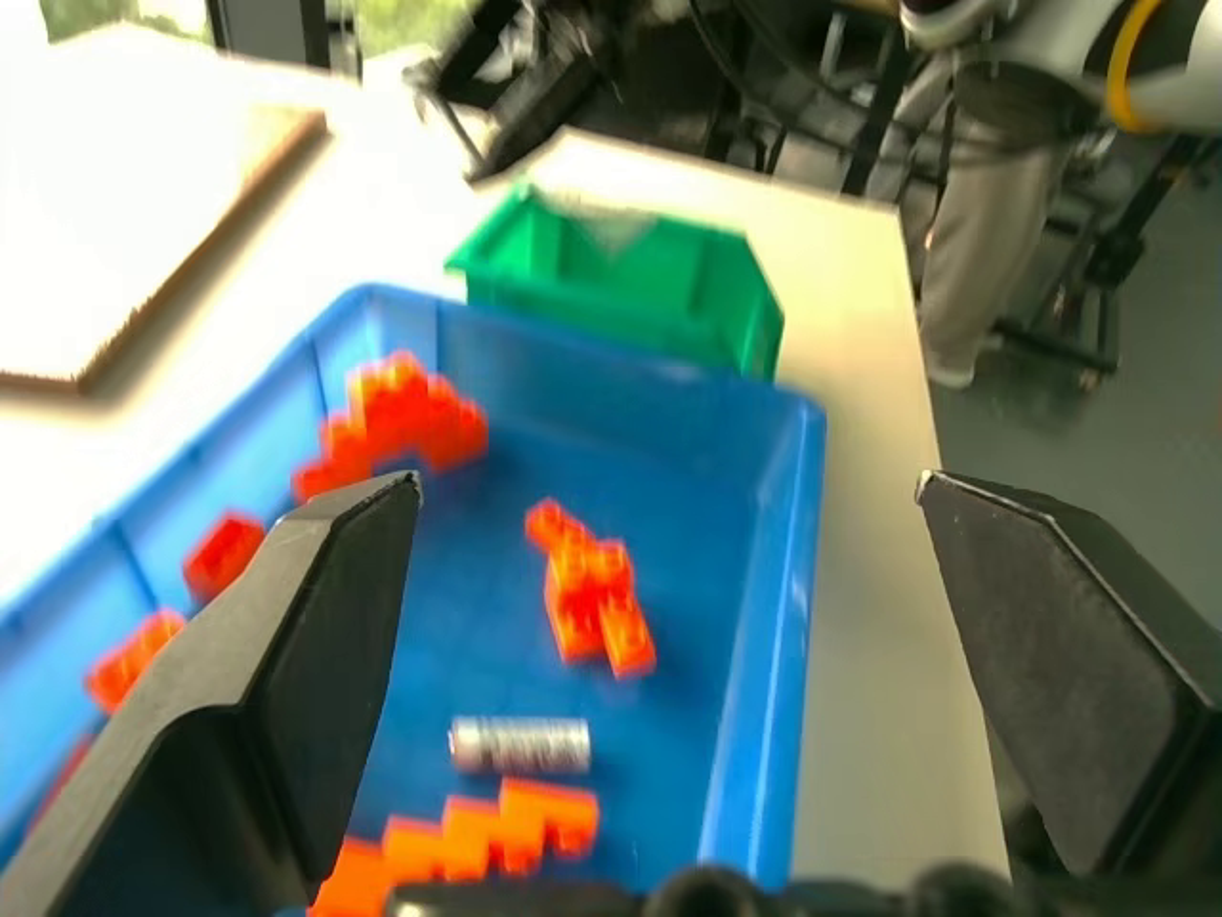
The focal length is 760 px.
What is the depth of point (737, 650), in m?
0.280
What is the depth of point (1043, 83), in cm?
33.4
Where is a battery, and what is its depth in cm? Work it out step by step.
Pixel: (518, 742)
Edge pixels: (449, 746), (590, 746)
Span in pixels = 590 − 449 = 141 px
Physical span ≈ 4.4 cm
Distance from the camera = focal length × physical span / span in pixels = 760 × 4.4 / 141 = 23.7 cm
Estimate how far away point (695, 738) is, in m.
0.255
